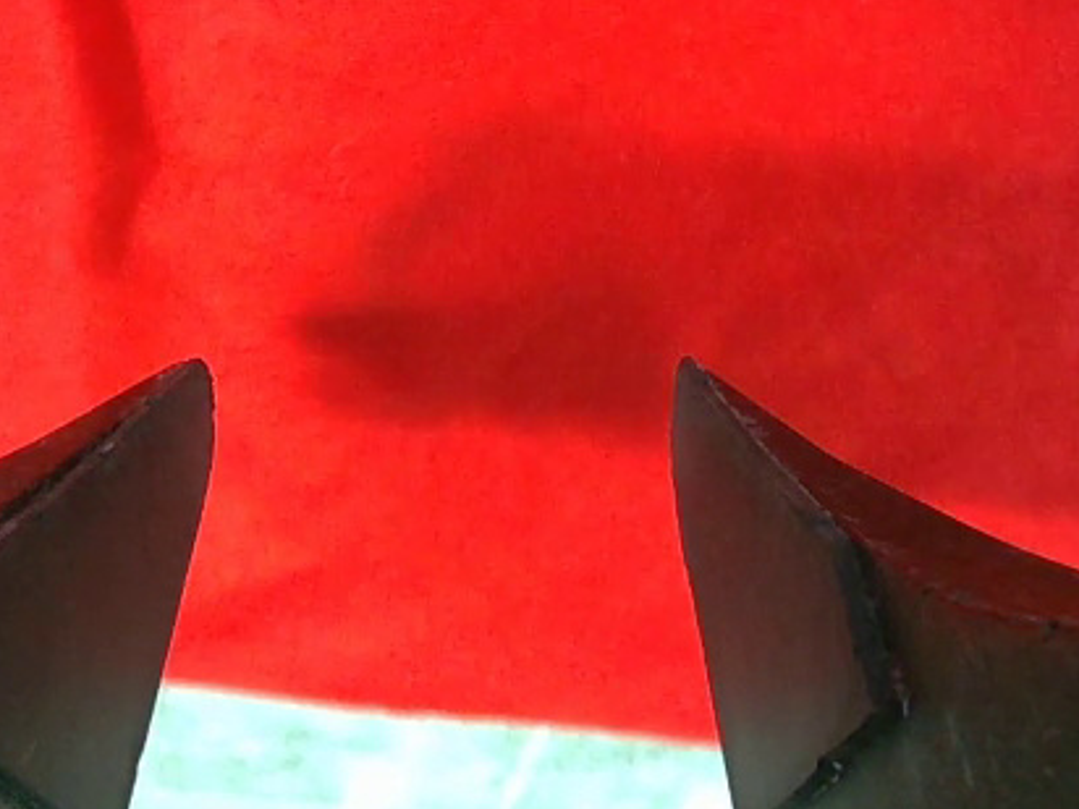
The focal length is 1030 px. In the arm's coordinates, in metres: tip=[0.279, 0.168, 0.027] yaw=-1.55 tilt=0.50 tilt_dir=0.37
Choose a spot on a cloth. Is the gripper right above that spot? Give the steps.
Cloth: at (428, 35)
Going straight down, the gripper lands at: (460, 339)
Offset right in the picture ≈ -0.003 m
Offset up in the picture ≈ 0.048 m
Picture right, in the arm's axes = (cos(yaw), sin(yaw)) = (cos(-1.55), sin(-1.55)) = (0.021, -1.000)
Picture up, in the arm's axes = (-sin(yaw), cos(yaw)) = (1.000, 0.021)
Move = offset right * picture right + offset up * picture up = -0.003 * (0.021, -1.000) + 0.048 * (1.000, 0.021) = (0.048, 0.004) m
Target = tip + move = (0.279, 0.168) + (0.048, 0.004) = (0.327, 0.172) m
Distance to move = sqrt(0.048^2 + 0.004^2) = 0.048 m
Lined up (within 0.02 m)? 0.048 >= 0.02, so no
